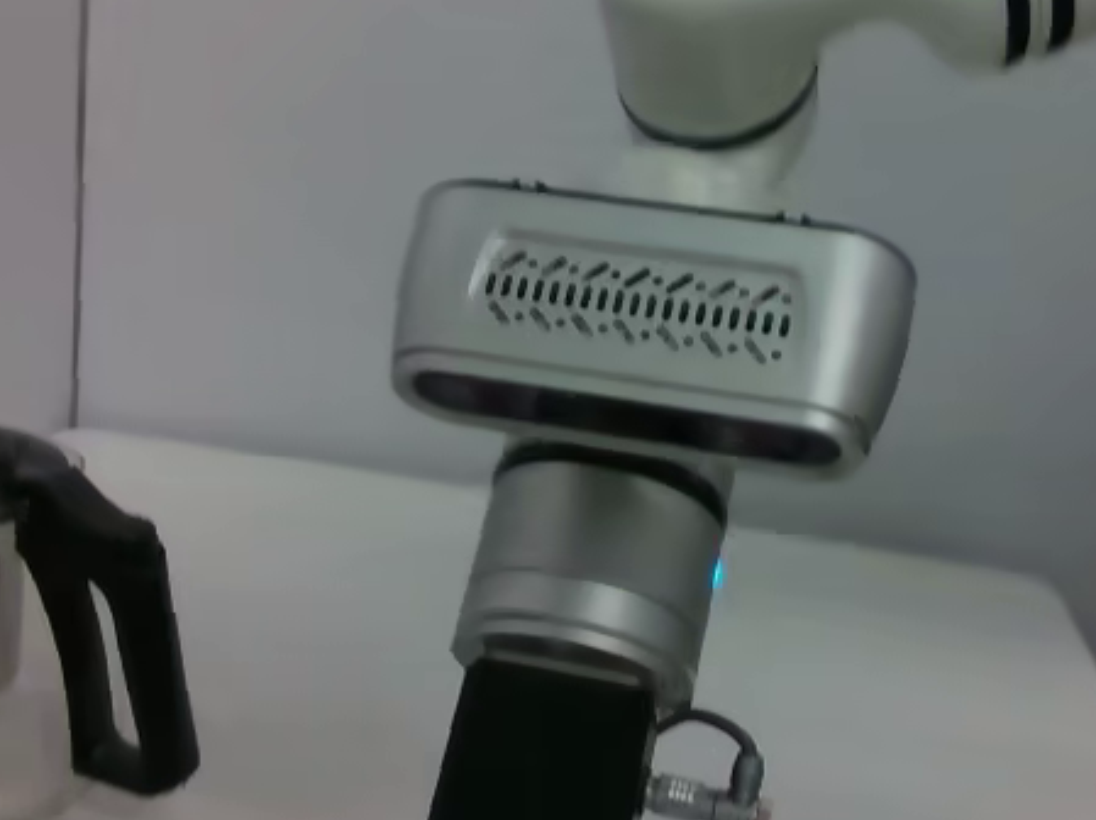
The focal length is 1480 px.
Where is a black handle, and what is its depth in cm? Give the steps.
Pixel: (79, 540)
Opposite edges: (70, 470), (152, 794)
Span in the image = √((152 − 70)² + (794 − 470)²) = 334 px
Real span ≈ 10.7 cm
Distance from the camera = focal length × real span / span in the image = 1480 × 10.7 / 334 = 47.4 cm
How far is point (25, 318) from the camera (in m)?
0.82
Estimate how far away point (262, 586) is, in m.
0.70
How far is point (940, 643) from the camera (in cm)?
72.8
